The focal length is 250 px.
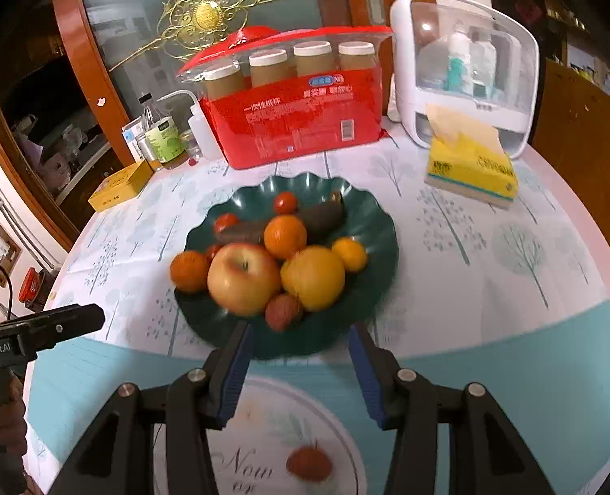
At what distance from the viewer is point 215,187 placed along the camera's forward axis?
0.397m

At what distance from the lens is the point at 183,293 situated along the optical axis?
9.09 inches

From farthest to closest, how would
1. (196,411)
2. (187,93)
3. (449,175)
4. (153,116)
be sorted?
(153,116) → (187,93) → (449,175) → (196,411)

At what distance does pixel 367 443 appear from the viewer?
13.9 centimetres

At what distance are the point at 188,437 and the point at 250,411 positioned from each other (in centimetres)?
15.3

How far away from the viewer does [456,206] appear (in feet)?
0.905

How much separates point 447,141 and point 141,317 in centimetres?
45.6

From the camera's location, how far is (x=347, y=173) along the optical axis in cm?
35.4

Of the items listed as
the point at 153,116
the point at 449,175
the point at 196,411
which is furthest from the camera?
the point at 153,116

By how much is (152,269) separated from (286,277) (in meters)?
0.221

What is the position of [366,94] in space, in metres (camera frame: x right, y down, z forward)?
(0.095, -0.239, 0.322)

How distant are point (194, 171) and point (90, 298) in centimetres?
32.2

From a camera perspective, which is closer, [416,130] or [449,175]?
[449,175]

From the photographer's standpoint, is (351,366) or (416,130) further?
(416,130)

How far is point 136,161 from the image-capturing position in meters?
0.528

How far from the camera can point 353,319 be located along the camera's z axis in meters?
0.192

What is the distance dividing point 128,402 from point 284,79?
379 millimetres

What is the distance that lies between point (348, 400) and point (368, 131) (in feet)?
1.295

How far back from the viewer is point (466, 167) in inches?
10.13

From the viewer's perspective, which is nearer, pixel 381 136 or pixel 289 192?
pixel 289 192

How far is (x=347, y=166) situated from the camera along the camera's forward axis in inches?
14.38

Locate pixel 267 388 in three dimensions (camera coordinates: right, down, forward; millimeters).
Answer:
(-32, 119, 182)

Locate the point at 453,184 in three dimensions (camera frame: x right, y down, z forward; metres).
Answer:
(0.202, -0.090, 0.285)
